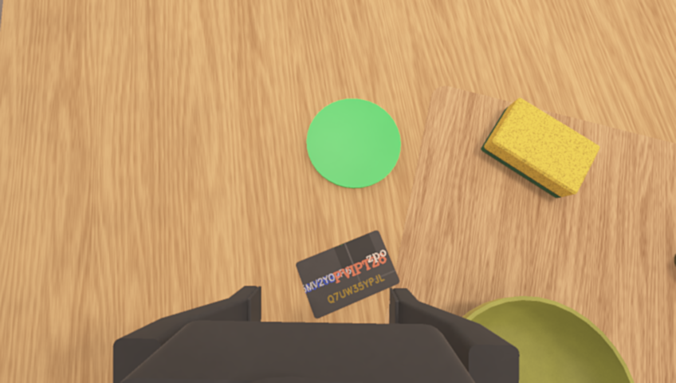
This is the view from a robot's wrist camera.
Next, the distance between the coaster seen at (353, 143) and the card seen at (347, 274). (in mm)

130 mm

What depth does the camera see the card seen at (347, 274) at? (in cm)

26.8 cm

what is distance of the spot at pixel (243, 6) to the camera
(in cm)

32.6 cm

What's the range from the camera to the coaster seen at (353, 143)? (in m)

0.292 m

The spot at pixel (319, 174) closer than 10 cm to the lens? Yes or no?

No

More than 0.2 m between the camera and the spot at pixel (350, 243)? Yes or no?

Yes

